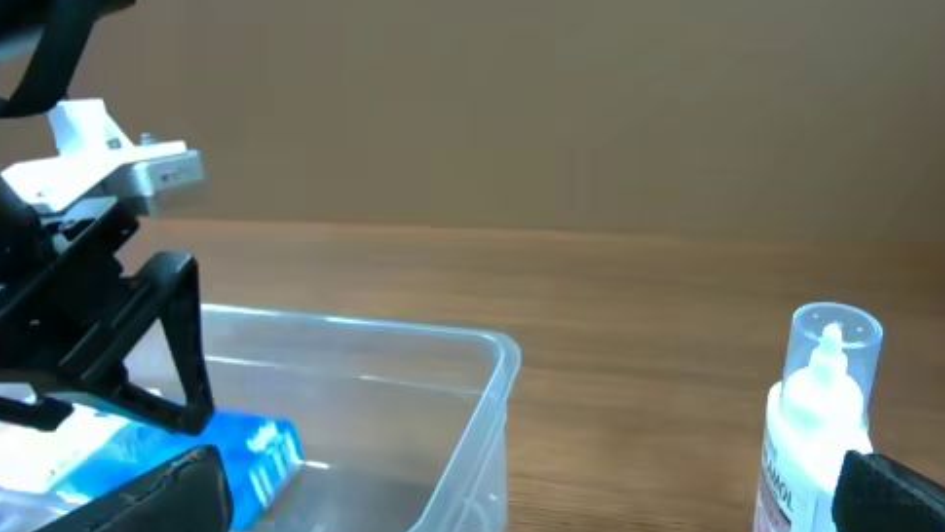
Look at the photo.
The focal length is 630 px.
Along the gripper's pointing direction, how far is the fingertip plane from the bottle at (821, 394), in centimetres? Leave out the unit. 11.0
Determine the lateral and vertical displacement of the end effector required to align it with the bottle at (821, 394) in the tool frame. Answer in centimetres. right 9.6, down 6.9
